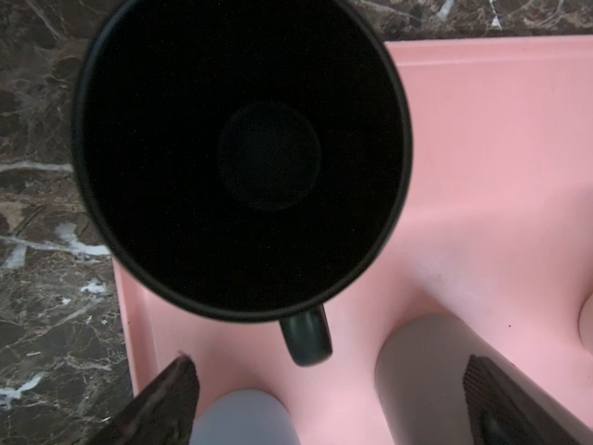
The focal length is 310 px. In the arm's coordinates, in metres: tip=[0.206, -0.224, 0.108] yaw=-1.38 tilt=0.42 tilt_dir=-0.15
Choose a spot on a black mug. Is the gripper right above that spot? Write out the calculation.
Black mug: at (241, 132)
Where the gripper would land: (322, 355)
Offset right in the picture ~ -0.034 m
Offset up in the picture ~ 0.081 m
Picture right, in the arm's axes = (cos(yaw), sin(yaw)) = (cos(-1.38), sin(-1.38)) = (0.190, -0.982)
Picture up, in the arm's axes = (-sin(yaw), cos(yaw)) = (0.982, 0.190)
Move = offset right * picture right + offset up * picture up = -0.034 * (0.190, -0.982) + 0.081 * (0.982, 0.190) = (0.073, 0.049) m
Target = tip + move = (0.206, -0.224) + (0.073, 0.049) = (0.279, -0.175) m
Distance to move = sqrt(0.073**2 + 0.049**2) = 0.088 m
Lined up (within 0.02 m)? 0.088 >= 0.02, so no
